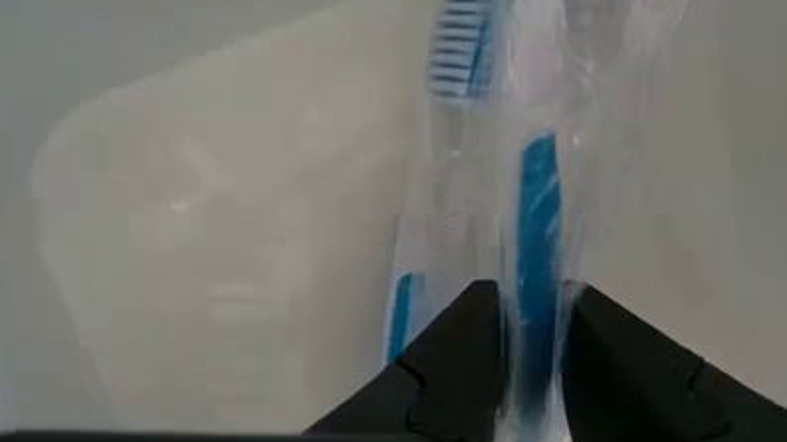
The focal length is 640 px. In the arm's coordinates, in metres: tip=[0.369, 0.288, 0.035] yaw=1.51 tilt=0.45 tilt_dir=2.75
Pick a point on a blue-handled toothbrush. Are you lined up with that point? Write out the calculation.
Blue-handled toothbrush: at (534, 221)
Going straight down, the gripper lands at: (524, 308)
Error right in the image ≈ -0.003 m
Error up in the image ≈ 0.014 m
Image right, in the arm's axes = (cos(yaw), sin(yaw)) = (cos(1.51), sin(1.51)) = (0.061, 0.998)
Image up, in the arm's axes = (-sin(yaw), cos(yaw)) = (-0.998, 0.061)
Move = error right × image right + error up × image up = -0.003 × (0.061, 0.998) + 0.014 × (-0.998, 0.061) = (-0.014, -0.002) m
New position = tip + move = (0.369, 0.288) + (-0.014, -0.002) = (0.355, 0.286) m
Distance to move = √((-0.014)² + (-0.002)²) = 0.014 m
Lined up (within 0.02 m)? 0.014 < 0.02, so yes
